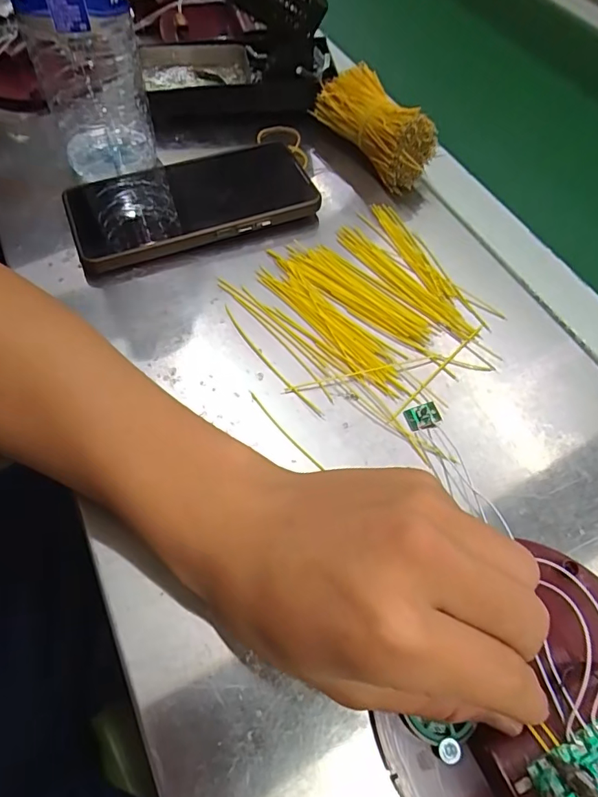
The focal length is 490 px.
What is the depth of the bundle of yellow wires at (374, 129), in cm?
35.8
